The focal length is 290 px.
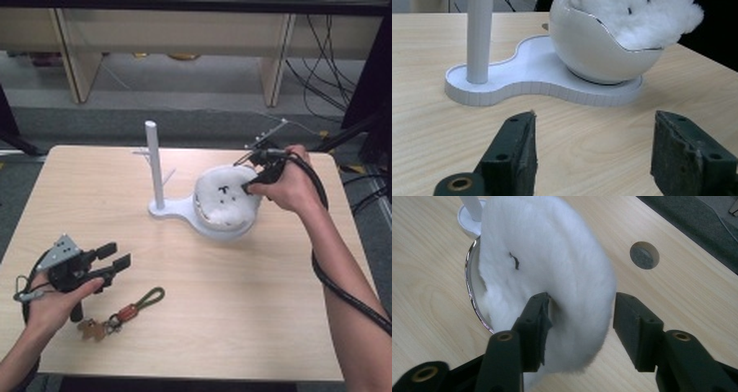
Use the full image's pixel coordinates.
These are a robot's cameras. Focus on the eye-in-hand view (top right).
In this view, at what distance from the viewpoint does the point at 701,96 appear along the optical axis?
15.75 inches

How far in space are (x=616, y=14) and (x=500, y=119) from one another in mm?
153

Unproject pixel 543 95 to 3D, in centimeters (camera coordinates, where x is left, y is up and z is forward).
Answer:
(2.2, 0.3, 30.9)

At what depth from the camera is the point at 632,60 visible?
11.33 inches

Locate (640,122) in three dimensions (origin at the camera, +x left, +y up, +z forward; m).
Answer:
(-0.081, -0.027, 0.304)

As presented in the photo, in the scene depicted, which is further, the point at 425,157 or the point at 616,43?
the point at 616,43

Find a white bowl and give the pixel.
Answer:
(589, 48)

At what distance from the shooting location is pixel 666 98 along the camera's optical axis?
37.2 centimetres

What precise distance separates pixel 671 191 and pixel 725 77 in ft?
1.562

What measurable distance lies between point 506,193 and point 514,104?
21.3cm

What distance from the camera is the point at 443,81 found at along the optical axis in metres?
0.290

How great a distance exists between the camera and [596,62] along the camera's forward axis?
294 millimetres

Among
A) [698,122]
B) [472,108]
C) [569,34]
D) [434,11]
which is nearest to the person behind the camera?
[472,108]

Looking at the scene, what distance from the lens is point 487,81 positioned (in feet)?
0.929

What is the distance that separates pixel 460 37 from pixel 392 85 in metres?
0.147

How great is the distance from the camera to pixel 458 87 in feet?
0.858

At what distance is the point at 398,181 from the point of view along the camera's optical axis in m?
0.180

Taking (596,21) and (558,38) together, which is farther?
(558,38)
